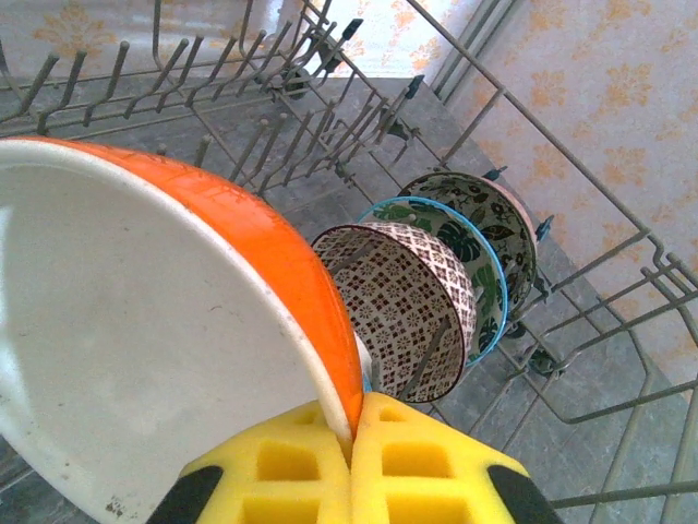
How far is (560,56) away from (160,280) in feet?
1.918

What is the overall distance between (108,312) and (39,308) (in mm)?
18

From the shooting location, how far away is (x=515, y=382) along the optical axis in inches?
15.01

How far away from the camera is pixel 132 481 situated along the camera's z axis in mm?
131

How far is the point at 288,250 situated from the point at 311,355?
0.075 ft

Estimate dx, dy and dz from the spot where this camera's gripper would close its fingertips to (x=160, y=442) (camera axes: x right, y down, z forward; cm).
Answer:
(-6.3, 2.4, 4.3)

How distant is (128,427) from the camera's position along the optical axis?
136 mm

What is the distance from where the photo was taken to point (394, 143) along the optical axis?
51.5 cm

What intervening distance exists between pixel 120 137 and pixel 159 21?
0.113m

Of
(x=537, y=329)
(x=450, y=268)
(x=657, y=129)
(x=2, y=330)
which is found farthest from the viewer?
(x=657, y=129)

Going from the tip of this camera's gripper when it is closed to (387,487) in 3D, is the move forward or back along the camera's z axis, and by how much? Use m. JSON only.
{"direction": "back", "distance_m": 0.035}

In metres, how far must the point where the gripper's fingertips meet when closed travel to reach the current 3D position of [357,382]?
0.015

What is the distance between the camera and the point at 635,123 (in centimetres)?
49.6

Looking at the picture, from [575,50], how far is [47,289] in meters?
0.605

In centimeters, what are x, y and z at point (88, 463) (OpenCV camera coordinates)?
(-8.2, 6.3, 13.0)

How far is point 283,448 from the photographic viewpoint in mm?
71

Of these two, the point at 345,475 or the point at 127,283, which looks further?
the point at 127,283

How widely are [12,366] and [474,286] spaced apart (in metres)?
0.224

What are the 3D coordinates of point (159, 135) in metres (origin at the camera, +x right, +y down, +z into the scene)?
(-0.170, -0.108, 0.373)

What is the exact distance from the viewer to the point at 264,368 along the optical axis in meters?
0.128

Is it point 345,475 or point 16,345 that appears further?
point 16,345

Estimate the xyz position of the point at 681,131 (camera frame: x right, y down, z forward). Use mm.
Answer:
(361, -140, 465)

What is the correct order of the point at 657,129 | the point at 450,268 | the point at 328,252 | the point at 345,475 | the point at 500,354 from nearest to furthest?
the point at 345,475 < the point at 450,268 < the point at 328,252 < the point at 500,354 < the point at 657,129

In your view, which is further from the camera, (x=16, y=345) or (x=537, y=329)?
(x=537, y=329)

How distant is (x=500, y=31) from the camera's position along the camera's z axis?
58.6 centimetres

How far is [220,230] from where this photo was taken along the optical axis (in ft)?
0.221

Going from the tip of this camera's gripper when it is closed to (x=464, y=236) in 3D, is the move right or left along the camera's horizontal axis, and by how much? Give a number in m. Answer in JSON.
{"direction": "right", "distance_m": 0.067}
